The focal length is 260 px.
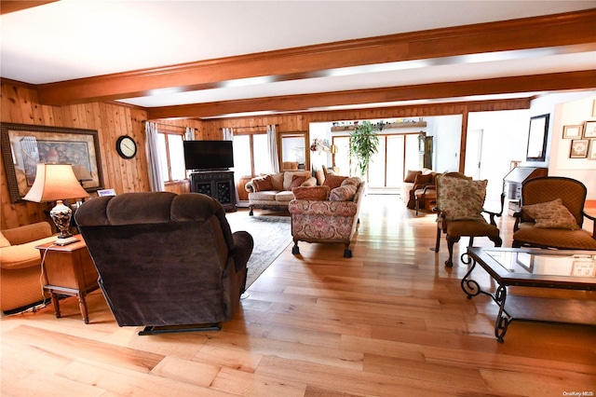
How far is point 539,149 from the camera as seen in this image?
5406 millimetres

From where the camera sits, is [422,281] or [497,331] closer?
[497,331]

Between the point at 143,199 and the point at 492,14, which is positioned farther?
the point at 492,14

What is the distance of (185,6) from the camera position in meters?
1.93

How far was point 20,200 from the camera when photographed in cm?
349

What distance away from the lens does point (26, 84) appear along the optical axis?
357 centimetres

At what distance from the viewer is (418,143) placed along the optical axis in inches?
367

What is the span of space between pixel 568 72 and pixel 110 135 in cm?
752

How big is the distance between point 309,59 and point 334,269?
239cm

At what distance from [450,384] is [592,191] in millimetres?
6857

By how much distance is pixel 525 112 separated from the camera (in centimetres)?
633

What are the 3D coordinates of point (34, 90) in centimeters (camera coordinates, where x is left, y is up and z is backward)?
(369, 151, -370)

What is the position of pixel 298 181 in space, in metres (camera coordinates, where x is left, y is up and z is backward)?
(-0.01, 0.41, -6.32)

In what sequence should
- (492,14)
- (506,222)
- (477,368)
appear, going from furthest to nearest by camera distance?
(506,222) > (492,14) > (477,368)

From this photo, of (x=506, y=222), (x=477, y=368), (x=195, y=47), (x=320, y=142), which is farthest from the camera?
(x=320, y=142)

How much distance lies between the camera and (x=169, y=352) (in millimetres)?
1923

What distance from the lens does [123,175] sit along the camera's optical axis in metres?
5.15

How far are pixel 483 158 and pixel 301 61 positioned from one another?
7292mm

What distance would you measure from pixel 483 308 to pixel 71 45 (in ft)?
14.8

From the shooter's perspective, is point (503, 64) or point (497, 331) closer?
point (497, 331)

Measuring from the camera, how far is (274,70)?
287 cm

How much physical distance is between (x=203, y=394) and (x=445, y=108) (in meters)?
6.68

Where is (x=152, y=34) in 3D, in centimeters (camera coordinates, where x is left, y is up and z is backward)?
(129, 146, -233)
